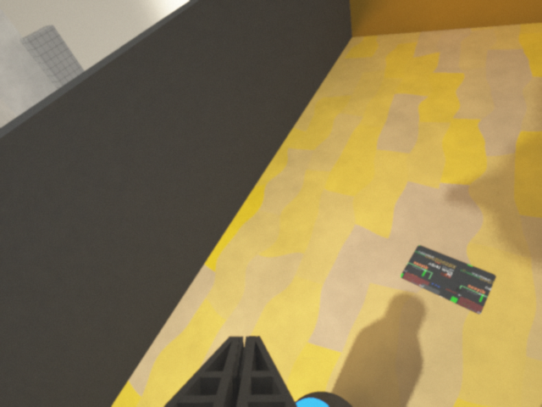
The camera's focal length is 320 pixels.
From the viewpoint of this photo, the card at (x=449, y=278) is 365 mm away.
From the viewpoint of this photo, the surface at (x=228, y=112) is 460 mm away.
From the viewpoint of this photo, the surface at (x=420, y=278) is 374 mm away.
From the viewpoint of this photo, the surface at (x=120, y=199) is 330 mm away.
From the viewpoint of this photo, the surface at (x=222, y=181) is 475 mm away.
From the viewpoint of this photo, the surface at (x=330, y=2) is 711 mm away.
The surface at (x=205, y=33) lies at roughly 395 mm from the camera.
